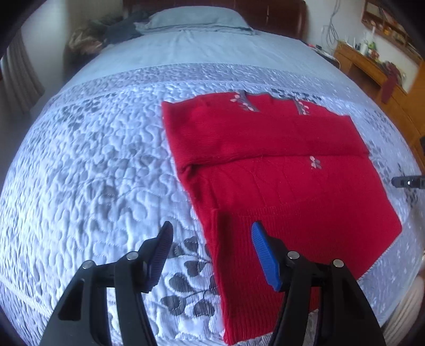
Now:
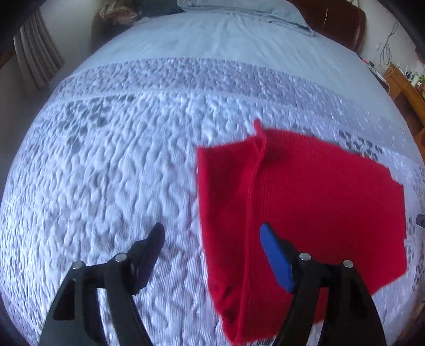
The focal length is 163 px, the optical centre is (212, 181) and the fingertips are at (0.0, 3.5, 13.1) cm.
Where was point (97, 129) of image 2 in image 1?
[92, 114]
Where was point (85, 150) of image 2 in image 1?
[84, 126]
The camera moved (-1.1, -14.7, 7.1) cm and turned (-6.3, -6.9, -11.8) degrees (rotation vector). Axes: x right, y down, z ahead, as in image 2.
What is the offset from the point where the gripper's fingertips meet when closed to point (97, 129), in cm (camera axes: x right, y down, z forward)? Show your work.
Same point in image 1: (92, 114)
Lens distortion: too large to triangulate
Estimated depth ≈ 20.9 cm
Right of the camera ≈ -18.7 cm
Down from the camera ≈ -8.4 cm
From the fingertips = (right, down, depth) − fingertips = (-18.7, -8.4, 20.9) − (0.0, 3.5, 13.1) = (-18.7, -11.9, 7.8) cm
If I closed now, would that point be between the fingertips? no
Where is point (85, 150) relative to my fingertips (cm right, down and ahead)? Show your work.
Same point in image 1: (84, 126)
Lens distortion: too large to triangulate
Estimated depth ≈ 19.2 cm
Right of the camera ≈ -19.5 cm
Down from the camera ≈ -4.7 cm
From the fingertips = (right, down, depth) − fingertips = (-19.5, -4.7, 19.2) − (0.0, 3.5, 13.1) = (-19.5, -8.2, 6.1) cm
If I closed now, would that point be between the fingertips? no
